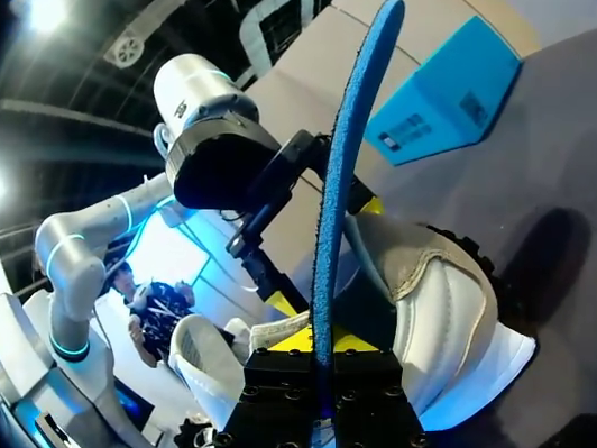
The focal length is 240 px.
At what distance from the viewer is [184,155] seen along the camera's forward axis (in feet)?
0.440

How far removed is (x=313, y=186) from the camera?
5.972ft

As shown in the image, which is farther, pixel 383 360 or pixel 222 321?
pixel 222 321

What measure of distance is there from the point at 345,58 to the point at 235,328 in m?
2.335

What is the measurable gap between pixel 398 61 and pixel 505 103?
1790 mm

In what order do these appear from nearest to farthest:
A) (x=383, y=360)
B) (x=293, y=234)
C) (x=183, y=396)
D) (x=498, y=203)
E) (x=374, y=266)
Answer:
(x=383, y=360)
(x=374, y=266)
(x=498, y=203)
(x=293, y=234)
(x=183, y=396)

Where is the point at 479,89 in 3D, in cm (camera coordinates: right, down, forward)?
(27.7, -22.5, 24.7)

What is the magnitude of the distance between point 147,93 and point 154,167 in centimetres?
184.7

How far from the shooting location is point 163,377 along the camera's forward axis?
6.648 feet

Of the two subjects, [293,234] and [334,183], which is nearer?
[334,183]

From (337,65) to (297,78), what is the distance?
0.348 m

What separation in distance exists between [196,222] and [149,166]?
4.068 metres

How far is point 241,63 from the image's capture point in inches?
184.98

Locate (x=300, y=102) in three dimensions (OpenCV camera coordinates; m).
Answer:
(-0.008, -1.018, 1.800)

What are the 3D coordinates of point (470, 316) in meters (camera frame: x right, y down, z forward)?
(0.074, 0.039, 0.076)

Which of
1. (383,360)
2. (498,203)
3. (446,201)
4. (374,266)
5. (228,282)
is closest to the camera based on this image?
(383,360)

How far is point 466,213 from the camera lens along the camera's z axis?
20.8 centimetres

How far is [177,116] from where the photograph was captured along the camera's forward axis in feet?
0.679

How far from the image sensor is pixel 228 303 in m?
1.762

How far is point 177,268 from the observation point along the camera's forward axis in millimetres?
1701

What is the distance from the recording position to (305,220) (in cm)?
188.2

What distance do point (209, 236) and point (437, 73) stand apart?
2.063 meters
